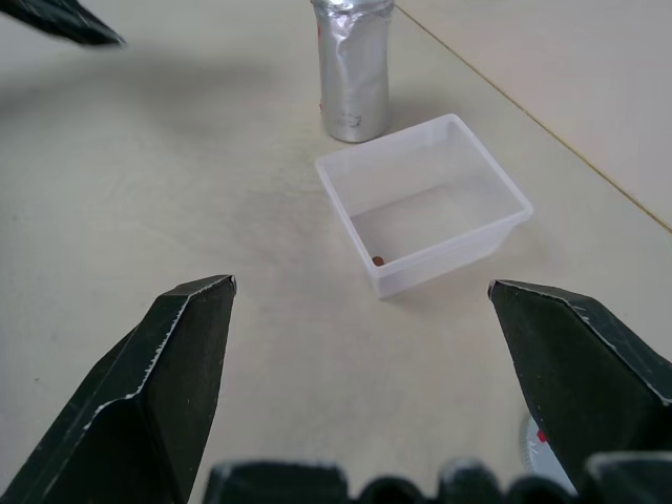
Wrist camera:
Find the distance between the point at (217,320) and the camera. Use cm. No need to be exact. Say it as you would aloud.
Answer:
Nine centimetres
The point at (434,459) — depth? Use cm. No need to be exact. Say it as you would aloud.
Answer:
Seventeen centimetres
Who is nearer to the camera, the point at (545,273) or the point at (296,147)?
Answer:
The point at (545,273)
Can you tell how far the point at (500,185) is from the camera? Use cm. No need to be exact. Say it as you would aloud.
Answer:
Twenty-three centimetres
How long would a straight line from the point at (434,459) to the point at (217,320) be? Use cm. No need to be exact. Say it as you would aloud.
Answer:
Thirteen centimetres
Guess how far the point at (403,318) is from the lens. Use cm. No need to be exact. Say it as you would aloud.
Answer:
Twenty-one centimetres
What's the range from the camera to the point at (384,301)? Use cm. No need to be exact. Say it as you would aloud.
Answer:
Twenty-one centimetres
